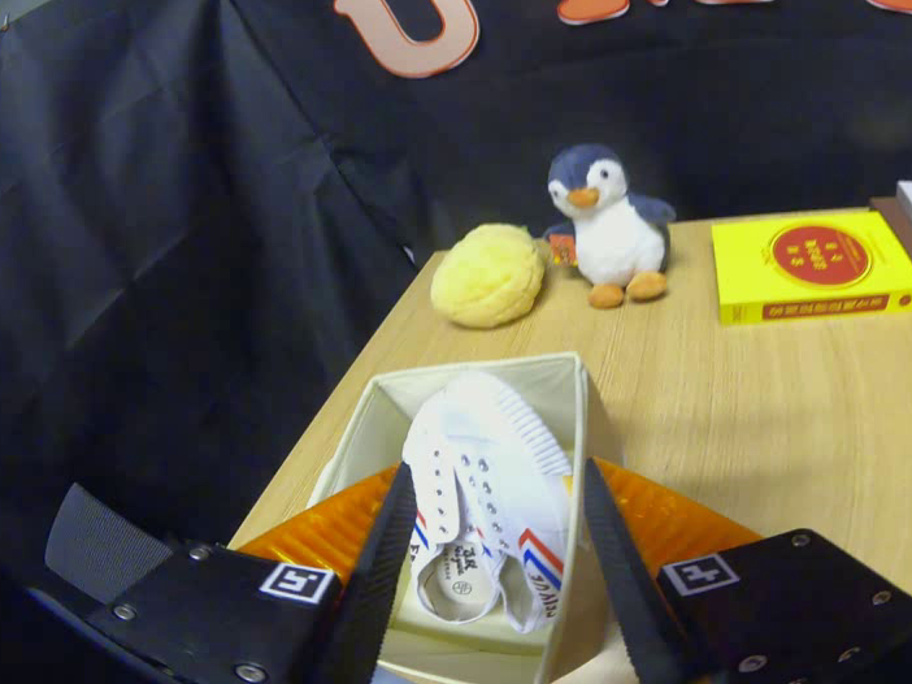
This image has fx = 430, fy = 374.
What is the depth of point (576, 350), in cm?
51.3
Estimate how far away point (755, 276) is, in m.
0.44
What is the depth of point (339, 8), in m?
0.69
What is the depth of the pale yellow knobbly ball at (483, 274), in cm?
59.6
